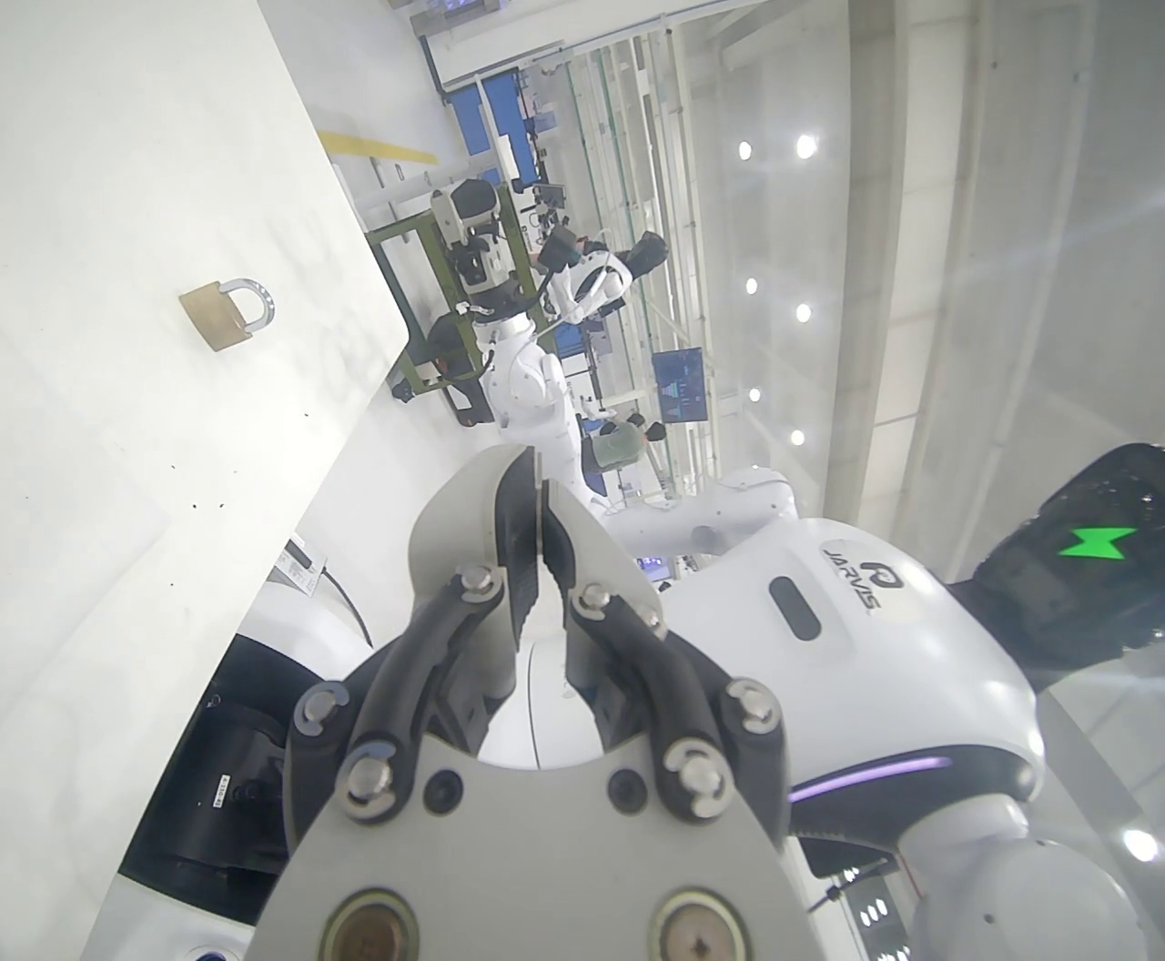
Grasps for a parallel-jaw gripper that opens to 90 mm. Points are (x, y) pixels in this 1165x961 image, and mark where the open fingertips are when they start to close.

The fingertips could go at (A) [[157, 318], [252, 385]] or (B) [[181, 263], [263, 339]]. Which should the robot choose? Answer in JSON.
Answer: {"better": "B", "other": "misses"}

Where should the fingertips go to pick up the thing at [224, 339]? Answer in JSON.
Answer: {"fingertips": [[201, 272], [248, 347]]}

